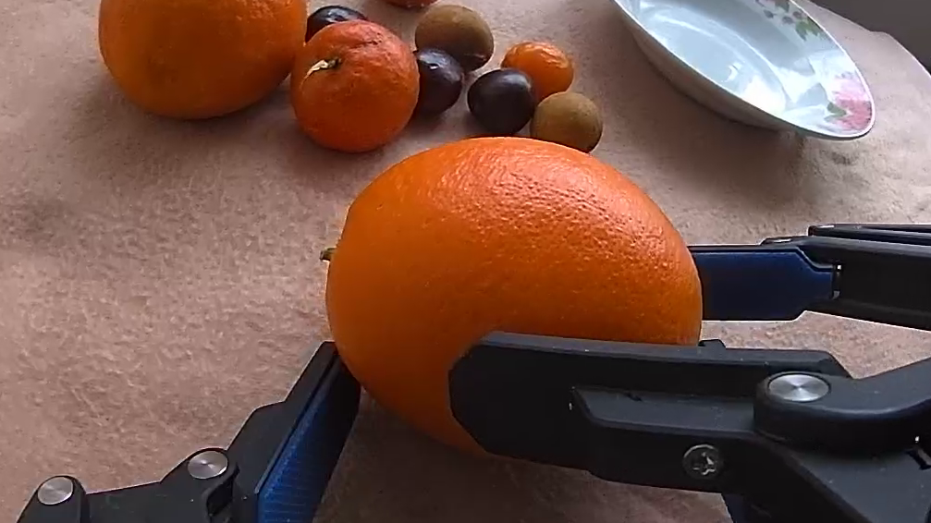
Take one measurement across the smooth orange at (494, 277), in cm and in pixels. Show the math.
Physical span ≈ 6.2 cm
Endpoints: (340, 352), (651, 201)
Span in pixels = √((651 - 340)² + (352 - 201)²) = 346 px
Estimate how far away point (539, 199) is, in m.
0.093
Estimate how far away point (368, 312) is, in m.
0.088
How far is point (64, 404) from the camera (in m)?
0.093
